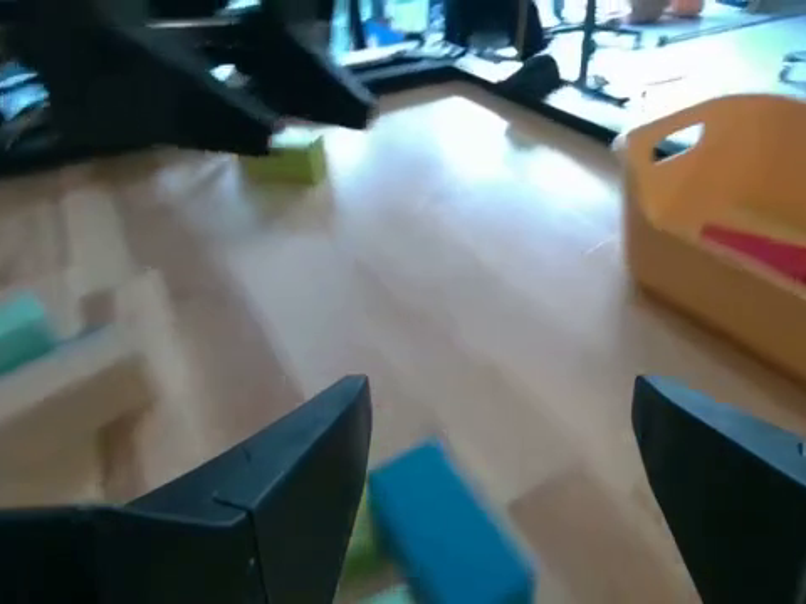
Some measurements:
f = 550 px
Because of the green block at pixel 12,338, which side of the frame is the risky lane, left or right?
left
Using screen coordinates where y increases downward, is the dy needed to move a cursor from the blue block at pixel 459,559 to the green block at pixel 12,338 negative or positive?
negative
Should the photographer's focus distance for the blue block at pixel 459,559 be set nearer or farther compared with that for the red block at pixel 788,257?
nearer
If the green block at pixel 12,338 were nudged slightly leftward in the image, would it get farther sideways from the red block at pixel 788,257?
yes
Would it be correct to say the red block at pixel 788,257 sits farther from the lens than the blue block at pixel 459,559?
yes
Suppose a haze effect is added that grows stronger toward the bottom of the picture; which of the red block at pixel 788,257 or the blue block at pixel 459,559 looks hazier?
the blue block
